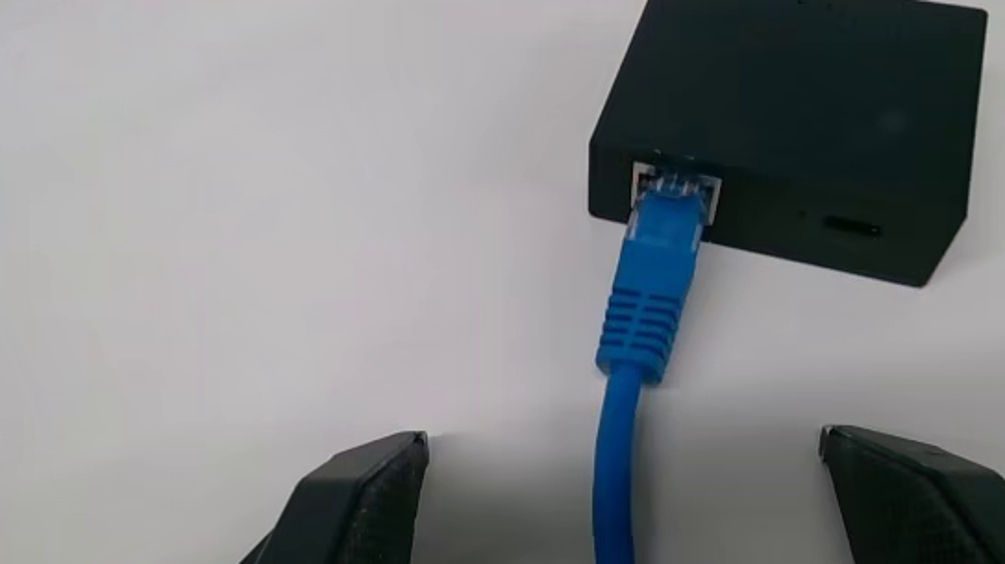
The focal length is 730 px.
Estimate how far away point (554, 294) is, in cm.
11.9
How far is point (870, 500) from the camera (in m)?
0.09
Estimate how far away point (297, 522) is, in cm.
7.0
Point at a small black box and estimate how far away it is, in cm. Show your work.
Location: (826, 100)
Opposite edges: (608, 98), (972, 150)
Apparent size = sqrt((972 - 608)**2 + (150 - 98)**2) = 368 px
Physical size ~ 5.6 cm
Depth = focal length * physical size / apparent size = 730 * 5.6 / 368 = 11.1 cm
